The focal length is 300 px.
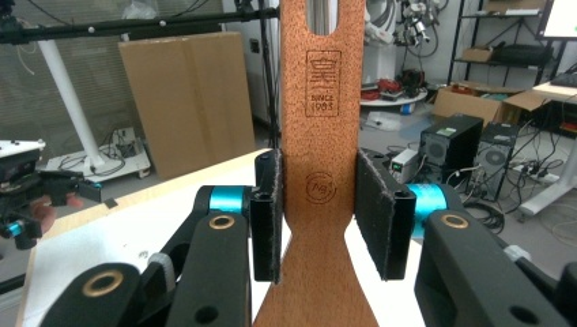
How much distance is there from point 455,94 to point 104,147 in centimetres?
294.0

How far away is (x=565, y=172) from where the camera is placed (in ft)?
5.04

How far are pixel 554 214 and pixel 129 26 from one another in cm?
213.8

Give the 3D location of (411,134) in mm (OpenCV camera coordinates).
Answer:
(1063, -248, 2542)

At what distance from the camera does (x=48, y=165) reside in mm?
2283

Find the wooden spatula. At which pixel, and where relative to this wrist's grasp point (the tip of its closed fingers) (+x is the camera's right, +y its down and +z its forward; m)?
(325, 156), offset (0.002, -0.009, -0.025)

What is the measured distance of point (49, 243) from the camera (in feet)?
1.87

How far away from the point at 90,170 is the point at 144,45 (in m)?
1.01

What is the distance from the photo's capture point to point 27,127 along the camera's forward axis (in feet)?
7.60

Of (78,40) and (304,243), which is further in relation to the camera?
(78,40)

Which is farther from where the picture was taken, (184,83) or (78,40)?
(78,40)

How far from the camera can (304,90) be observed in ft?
0.27

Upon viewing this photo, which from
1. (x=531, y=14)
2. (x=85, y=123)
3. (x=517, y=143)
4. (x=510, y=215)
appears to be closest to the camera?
(x=510, y=215)

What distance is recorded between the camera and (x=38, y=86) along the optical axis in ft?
7.43

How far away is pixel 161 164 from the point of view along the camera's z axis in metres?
2.11

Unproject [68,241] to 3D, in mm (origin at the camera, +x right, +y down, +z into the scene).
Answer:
(-427, 153, 571)

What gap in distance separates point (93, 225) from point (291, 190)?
0.67 metres

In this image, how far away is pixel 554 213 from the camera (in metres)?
1.50
